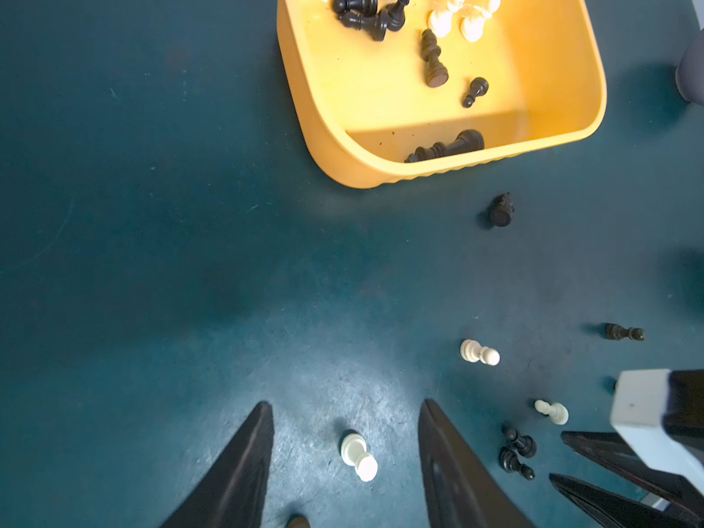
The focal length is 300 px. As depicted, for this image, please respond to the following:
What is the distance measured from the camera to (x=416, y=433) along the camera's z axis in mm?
216

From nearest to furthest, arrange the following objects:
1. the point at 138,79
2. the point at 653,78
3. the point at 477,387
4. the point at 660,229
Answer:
the point at 138,79, the point at 477,387, the point at 660,229, the point at 653,78

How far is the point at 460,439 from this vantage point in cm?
7.9

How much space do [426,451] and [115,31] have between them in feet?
0.835

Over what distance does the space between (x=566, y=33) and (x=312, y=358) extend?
307mm

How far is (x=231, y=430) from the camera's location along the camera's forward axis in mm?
173

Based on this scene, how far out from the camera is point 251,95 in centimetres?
19.3

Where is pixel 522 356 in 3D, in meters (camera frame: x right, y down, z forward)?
(0.146, 0.074, 0.259)

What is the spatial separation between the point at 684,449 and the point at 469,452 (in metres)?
0.126

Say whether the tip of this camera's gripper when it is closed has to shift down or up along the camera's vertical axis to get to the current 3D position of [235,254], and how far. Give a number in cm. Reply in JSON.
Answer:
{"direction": "up", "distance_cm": 5.4}

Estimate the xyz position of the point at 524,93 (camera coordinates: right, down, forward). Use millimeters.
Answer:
(160, -148, 274)

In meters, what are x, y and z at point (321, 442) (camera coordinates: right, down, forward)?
(-0.020, 0.107, 0.191)

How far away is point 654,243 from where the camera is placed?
1.140 feet

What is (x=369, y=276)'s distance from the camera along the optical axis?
21.3 cm

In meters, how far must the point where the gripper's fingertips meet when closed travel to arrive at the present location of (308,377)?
0.101

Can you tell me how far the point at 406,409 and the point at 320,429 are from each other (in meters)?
0.063

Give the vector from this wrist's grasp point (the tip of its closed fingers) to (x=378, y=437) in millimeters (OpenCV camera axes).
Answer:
(20, 63, 109)

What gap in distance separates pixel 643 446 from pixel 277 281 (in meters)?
0.201

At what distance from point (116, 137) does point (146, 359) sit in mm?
119

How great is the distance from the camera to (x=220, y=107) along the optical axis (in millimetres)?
186

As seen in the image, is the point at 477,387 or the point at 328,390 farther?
the point at 477,387

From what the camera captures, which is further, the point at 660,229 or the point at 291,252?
the point at 660,229

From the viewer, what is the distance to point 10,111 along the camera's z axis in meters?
0.147

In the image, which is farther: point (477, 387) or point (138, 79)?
point (477, 387)

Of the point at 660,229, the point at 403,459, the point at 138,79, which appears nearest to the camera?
the point at 138,79

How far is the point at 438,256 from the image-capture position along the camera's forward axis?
9.31 inches

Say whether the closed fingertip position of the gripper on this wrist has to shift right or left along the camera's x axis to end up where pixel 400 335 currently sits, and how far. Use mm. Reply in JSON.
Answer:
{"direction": "right", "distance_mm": 38}
